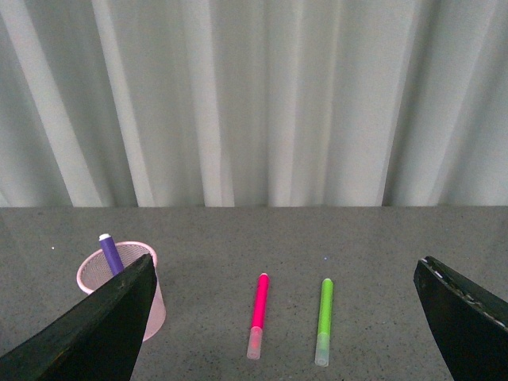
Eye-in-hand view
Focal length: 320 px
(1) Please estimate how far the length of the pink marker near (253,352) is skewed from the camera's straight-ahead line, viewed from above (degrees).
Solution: 8°
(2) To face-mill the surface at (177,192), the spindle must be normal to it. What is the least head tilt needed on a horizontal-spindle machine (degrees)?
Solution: 2°
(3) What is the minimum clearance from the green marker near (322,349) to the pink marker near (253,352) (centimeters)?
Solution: 6.4 cm
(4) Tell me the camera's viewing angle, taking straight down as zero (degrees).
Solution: 61°
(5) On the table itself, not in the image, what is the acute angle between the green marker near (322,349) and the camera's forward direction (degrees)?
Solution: 15°
